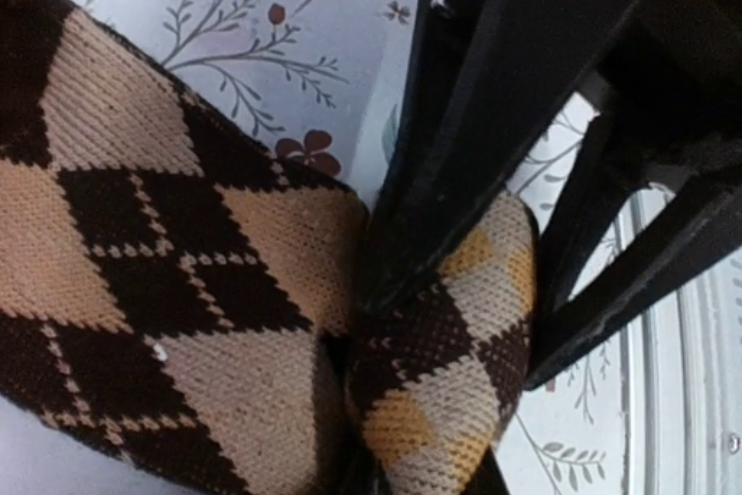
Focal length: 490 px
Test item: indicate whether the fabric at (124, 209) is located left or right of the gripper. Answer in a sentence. To reach the fabric at (124, 209), the hand has to go left.
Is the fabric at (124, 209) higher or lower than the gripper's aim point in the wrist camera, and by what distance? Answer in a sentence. Relative to where the jaws point in the wrist view, the fabric at (124, 209) is 5.1 centimetres up.
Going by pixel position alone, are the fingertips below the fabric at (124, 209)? Yes.
